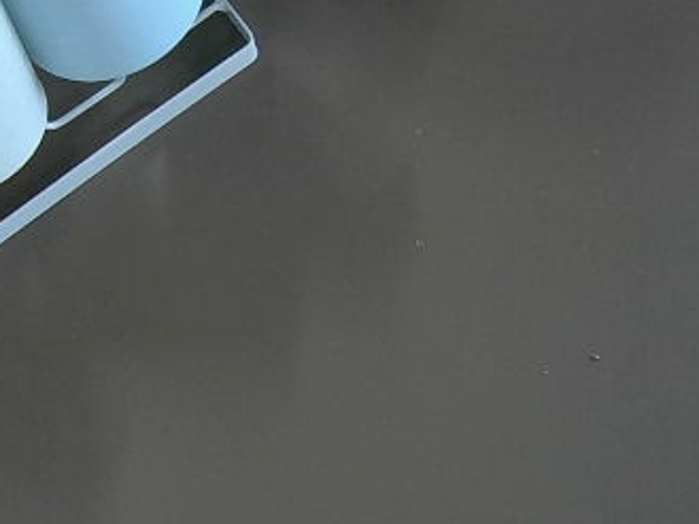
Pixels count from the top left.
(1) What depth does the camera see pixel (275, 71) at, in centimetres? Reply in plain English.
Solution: Pixel (275, 71) sits about 46.0 cm away.
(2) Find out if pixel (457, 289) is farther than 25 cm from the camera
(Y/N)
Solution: Y
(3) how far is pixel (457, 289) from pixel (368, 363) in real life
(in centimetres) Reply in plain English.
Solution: Straight line: 5.0 cm.
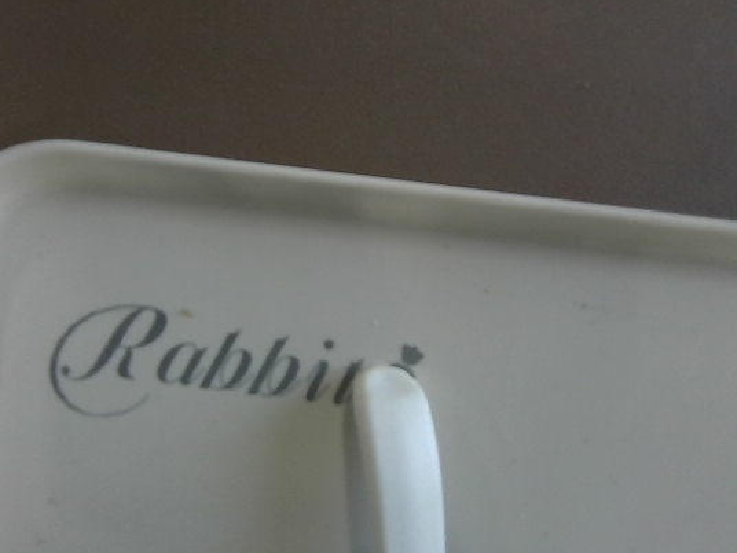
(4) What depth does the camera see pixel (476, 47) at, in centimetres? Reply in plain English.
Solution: Pixel (476, 47) sits about 15.1 cm away.
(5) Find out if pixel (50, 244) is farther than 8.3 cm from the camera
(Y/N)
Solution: Y
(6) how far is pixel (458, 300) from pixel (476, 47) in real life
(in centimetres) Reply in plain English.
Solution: Straight line: 6.1 cm.
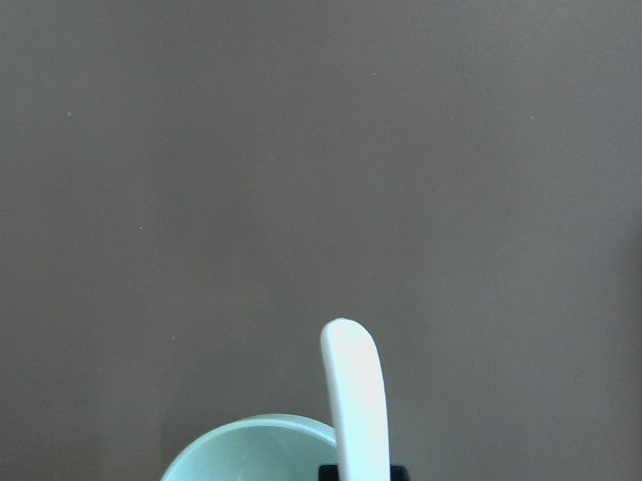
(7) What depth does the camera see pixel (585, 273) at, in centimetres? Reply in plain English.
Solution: Pixel (585, 273) sits about 25.4 cm away.
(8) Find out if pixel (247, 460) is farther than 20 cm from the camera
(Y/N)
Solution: Y
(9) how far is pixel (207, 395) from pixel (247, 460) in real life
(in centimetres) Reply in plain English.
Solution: Straight line: 5.0 cm.
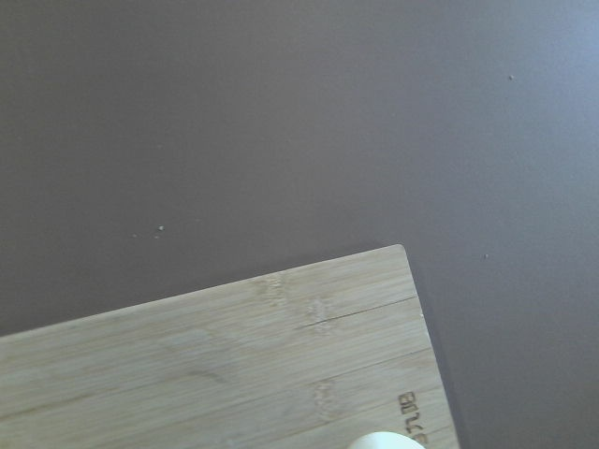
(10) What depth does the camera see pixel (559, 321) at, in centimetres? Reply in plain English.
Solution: Pixel (559, 321) sits about 30.0 cm away.
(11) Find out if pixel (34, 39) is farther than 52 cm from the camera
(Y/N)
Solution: N
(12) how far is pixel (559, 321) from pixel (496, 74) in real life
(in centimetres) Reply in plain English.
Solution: Straight line: 18.8 cm.
